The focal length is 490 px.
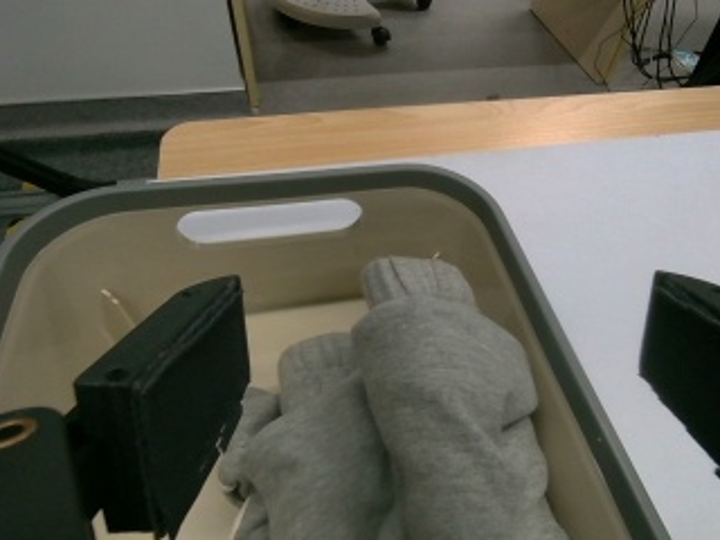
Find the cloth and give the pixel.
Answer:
[424, 406]

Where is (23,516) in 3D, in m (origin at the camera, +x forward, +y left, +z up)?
(0.050, 0.033, -0.024)

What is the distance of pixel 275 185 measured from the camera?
212 mm

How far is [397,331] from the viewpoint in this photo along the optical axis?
14.7 centimetres

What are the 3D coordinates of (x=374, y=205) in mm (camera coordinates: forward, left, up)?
(230, -7, 30)

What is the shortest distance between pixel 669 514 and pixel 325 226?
8.22 inches

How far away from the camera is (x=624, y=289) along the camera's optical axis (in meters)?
0.29

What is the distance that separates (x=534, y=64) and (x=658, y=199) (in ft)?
4.87

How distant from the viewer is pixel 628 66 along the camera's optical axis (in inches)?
61.06

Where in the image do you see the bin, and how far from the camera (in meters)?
(255, 185), 0.211 meters

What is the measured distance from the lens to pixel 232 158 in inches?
15.12

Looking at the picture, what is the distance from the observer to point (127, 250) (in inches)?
8.73

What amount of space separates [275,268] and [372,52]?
155.8 cm

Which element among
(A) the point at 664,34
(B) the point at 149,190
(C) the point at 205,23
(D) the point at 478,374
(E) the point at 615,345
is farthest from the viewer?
(A) the point at 664,34

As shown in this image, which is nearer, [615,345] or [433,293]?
[433,293]

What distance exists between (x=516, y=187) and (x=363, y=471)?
248 millimetres

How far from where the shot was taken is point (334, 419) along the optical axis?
17.6 centimetres

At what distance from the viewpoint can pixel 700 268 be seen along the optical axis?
30.2 centimetres

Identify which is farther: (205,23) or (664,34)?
(664,34)
